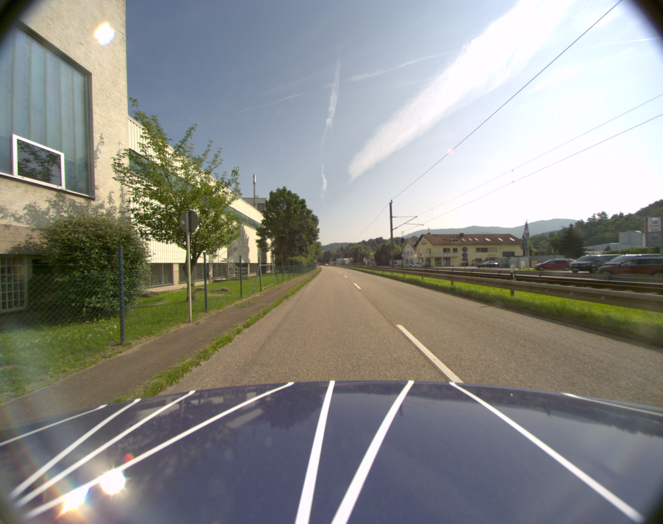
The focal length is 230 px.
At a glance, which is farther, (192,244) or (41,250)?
(192,244)

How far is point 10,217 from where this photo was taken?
5.47 metres

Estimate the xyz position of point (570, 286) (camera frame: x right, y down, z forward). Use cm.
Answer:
(1052, 99, 1029)

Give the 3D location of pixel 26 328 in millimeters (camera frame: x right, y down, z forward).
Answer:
(-7489, 1571, 5703)

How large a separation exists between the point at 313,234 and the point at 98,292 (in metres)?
25.4

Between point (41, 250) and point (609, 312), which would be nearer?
point (609, 312)

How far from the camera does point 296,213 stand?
28934 mm

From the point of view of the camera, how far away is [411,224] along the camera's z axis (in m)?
31.2

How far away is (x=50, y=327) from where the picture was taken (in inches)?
242

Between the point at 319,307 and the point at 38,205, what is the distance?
830 cm

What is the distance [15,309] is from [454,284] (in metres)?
14.8

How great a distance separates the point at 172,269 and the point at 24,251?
11557 mm

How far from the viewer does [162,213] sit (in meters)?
7.21

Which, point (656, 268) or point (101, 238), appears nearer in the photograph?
point (101, 238)

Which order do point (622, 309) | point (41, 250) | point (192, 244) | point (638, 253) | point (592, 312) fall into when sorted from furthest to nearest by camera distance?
1. point (638, 253)
2. point (192, 244)
3. point (592, 312)
4. point (41, 250)
5. point (622, 309)

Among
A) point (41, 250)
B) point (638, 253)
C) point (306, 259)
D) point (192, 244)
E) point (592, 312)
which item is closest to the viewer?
point (41, 250)

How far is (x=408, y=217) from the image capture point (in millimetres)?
31175

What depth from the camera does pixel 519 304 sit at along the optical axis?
283 inches

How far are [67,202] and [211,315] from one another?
5.05 meters

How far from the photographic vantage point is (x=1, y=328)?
5.29m

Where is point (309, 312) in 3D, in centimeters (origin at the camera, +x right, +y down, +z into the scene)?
(-80, 166, 811)

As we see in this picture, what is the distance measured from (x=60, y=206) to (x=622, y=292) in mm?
18267

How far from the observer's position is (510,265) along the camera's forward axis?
49.5 metres
